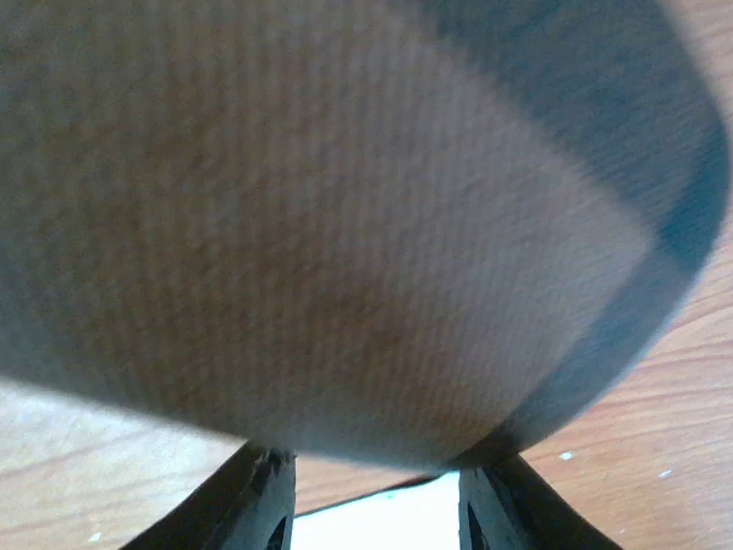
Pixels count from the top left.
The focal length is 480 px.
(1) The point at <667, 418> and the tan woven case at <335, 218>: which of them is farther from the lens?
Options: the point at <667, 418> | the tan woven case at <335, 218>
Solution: the point at <667, 418>
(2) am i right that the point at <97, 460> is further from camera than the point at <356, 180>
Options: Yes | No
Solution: Yes
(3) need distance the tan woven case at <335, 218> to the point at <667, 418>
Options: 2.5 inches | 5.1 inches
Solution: 5.1 inches
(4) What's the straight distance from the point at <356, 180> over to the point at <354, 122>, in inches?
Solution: 0.3 inches.
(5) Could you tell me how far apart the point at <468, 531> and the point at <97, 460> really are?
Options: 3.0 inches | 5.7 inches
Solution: 3.0 inches
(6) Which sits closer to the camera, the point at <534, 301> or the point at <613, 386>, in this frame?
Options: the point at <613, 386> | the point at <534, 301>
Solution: the point at <534, 301>
